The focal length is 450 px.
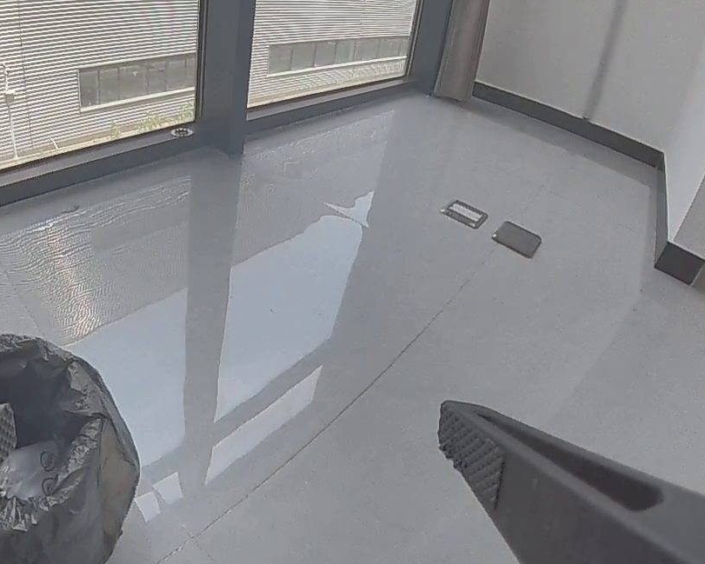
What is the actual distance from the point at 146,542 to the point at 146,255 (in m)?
0.586

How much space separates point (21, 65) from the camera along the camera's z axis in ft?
2.590

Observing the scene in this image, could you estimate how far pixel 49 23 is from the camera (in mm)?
789

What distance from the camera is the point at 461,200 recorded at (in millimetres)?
1381

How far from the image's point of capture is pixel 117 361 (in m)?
0.674

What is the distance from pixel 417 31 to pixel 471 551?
2.275 m

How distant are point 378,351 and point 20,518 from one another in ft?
2.090

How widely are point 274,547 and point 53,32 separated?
3.824 ft

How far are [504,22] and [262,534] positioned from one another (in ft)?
8.045

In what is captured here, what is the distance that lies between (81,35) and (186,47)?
1.153 feet

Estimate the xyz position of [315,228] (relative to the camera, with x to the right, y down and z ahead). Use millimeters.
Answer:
(-90, -131, 1108)

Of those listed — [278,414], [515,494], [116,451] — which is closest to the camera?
[515,494]

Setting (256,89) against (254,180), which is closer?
(254,180)

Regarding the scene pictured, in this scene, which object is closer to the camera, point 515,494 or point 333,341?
point 515,494

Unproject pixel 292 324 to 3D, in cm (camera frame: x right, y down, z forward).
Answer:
(-10.9, 8.0, 84.3)

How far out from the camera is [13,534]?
283mm

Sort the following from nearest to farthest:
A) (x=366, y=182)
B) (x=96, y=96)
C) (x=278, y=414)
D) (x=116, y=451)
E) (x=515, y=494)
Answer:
(x=515, y=494) < (x=116, y=451) < (x=278, y=414) < (x=96, y=96) < (x=366, y=182)

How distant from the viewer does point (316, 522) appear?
0.587m

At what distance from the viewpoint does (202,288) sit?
0.858m

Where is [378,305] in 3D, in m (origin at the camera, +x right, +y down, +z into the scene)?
(0.053, 0.048, 0.942)

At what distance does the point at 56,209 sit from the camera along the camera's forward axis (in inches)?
36.03

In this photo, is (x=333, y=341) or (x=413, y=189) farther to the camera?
(x=413, y=189)

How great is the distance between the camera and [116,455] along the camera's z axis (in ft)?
1.269
